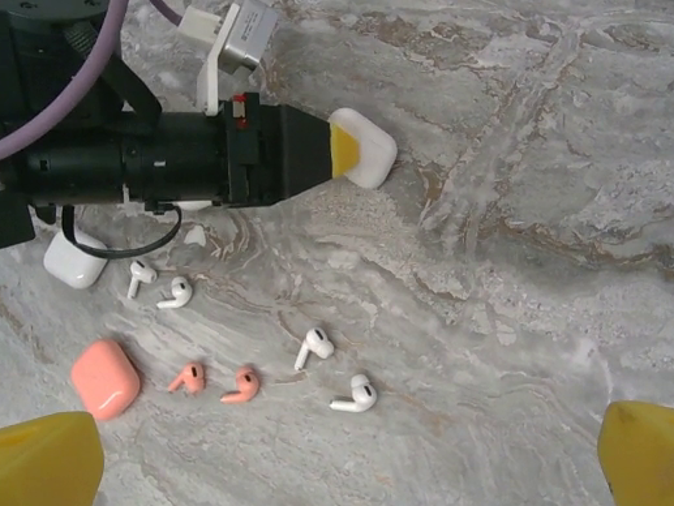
> Please tell me the depth of the closed salmon case at (104, 378) as seen from the camera. Roughly is fine.
39 centimetres
> How far from the camera would you say the spot at pixel (396, 385) is? Roughly is fine.
34 centimetres
> I need the actual distance from the spot at pixel (629, 22) to the closed salmon case at (104, 378), not the on-screen one. Roughly is fine.
47 centimetres
> Is the spot at pixel (275, 372) in excess of 22 centimetres from the lens?
Yes
> Which is nearer in depth, the spot at pixel (211, 288) or the spot at pixel (535, 376)?
The spot at pixel (535, 376)
> How much distance separates the camera from the spot at pixel (629, 22)? Roughly is fine.
36 centimetres
> How far off is the spot at pixel (131, 317) from whoever took this picture? Roughly is fine.
42 centimetres
